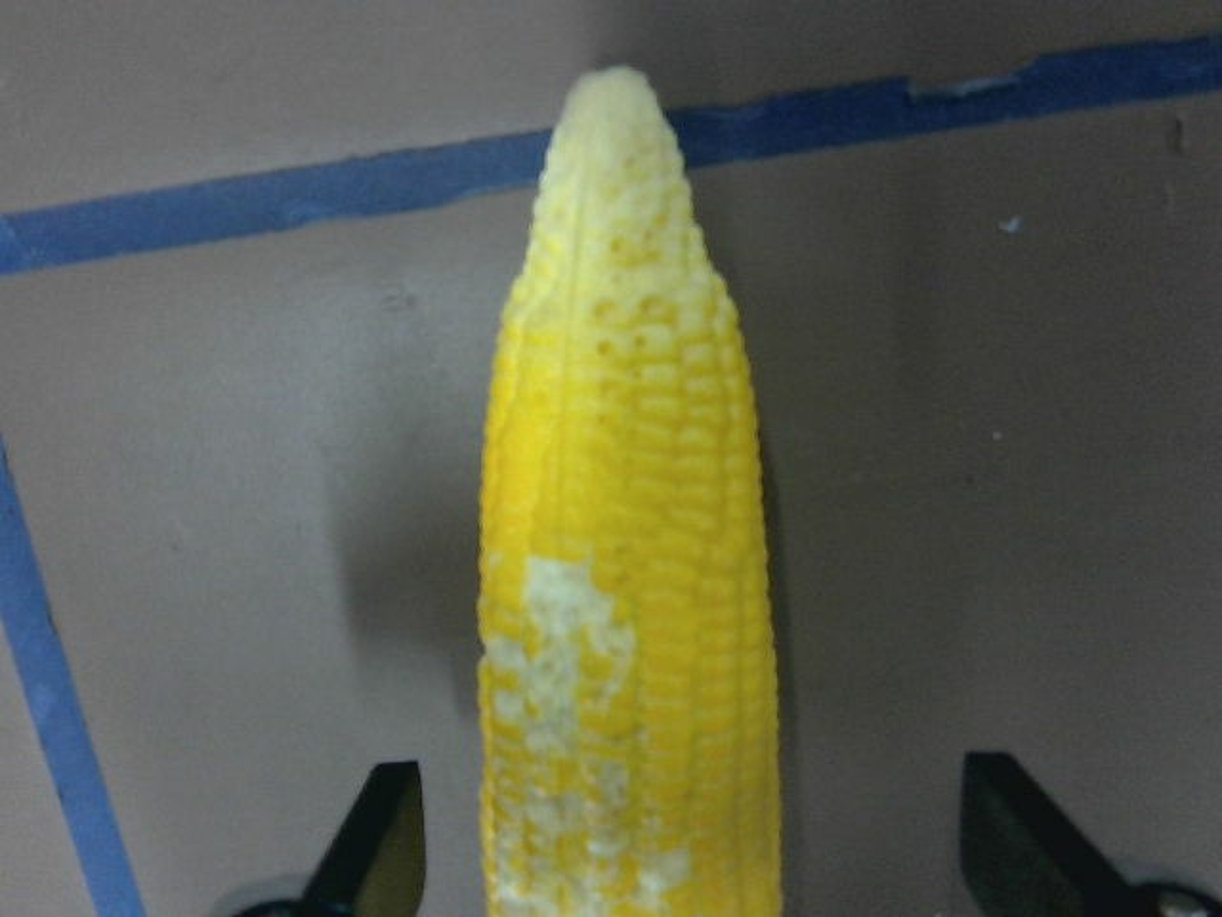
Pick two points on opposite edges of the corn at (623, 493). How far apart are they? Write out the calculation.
True size ≈ 4.0 cm
Edges: (482, 496), (759, 491)
Size in pixels = √((759 − 482)² + (496 − 491)²) = 277 px
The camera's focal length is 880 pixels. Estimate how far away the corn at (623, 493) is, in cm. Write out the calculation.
Depth = focal length × true size ÷ size in pixels = 880 × 4.0 ÷ 277 = 12.7 cm
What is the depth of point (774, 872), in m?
0.139
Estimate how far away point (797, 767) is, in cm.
16.4
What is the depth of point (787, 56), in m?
0.137
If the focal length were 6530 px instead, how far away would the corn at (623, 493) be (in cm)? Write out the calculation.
Depth = focal length × true size ÷ size in pixels = 6530 × 4.0 ÷ 277 = 94.3 cm
